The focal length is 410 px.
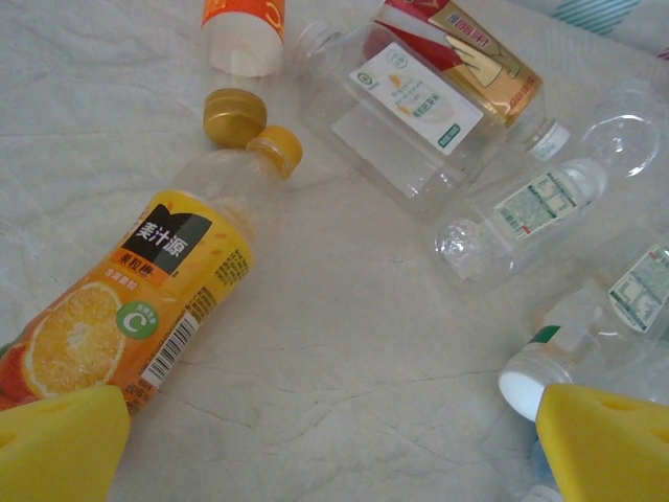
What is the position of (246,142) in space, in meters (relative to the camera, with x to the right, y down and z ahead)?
(-0.053, -0.071, 0.264)

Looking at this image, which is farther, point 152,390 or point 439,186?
point 439,186

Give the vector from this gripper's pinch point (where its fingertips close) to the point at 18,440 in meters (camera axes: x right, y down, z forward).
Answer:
(-0.051, -0.004, -0.026)

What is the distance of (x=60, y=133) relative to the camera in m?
0.254

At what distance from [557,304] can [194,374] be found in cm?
25.6

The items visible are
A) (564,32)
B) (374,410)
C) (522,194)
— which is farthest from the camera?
(564,32)

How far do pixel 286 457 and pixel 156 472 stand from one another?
0.064 metres

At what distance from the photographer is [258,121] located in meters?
0.257

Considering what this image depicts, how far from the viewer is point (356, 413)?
0.774ft

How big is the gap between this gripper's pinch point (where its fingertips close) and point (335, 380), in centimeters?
15.3

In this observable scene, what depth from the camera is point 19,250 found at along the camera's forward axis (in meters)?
0.220

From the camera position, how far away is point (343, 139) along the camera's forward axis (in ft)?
1.021

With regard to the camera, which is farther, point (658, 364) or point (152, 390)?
point (658, 364)

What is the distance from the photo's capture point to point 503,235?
0.798ft

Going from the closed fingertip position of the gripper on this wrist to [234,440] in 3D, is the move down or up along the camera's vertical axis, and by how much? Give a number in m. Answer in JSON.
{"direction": "down", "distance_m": 0.063}

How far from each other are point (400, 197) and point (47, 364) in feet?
0.780

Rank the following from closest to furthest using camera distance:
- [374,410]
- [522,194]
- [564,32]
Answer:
[374,410]
[522,194]
[564,32]

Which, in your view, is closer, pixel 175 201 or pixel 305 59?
pixel 175 201

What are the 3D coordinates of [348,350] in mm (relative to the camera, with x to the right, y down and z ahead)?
(12, 60, 250)

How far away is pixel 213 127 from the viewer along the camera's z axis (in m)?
0.255

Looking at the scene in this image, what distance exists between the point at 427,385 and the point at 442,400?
0.013 meters

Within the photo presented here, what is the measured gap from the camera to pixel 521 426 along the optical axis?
26.2cm

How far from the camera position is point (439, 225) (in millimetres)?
274

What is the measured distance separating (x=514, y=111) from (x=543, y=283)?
134mm

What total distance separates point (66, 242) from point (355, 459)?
7.95 inches

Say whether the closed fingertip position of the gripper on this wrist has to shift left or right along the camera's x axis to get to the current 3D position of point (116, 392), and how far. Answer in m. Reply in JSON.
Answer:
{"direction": "left", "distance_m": 0.047}

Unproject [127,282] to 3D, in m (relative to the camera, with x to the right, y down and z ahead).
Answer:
(-0.085, 0.013, 0.173)
